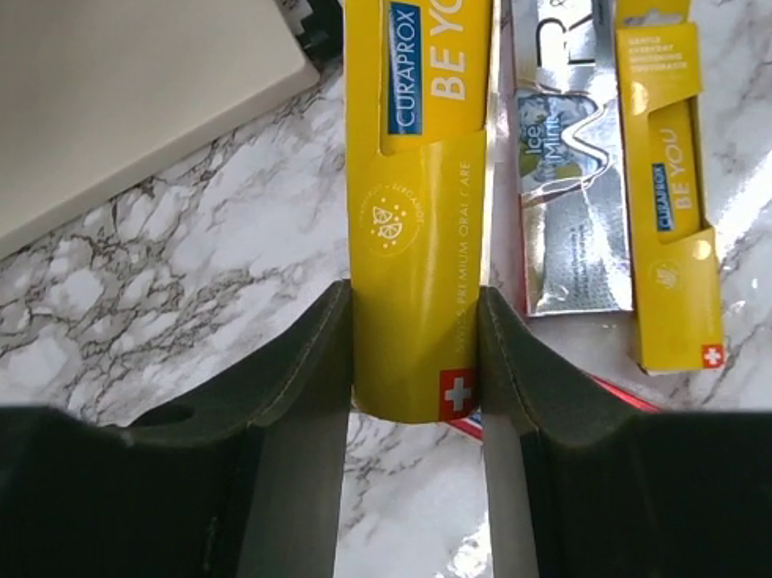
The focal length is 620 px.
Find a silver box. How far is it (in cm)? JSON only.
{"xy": [577, 259], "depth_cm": 27.2}
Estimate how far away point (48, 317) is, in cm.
32.7
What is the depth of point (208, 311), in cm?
32.2
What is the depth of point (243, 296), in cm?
32.1
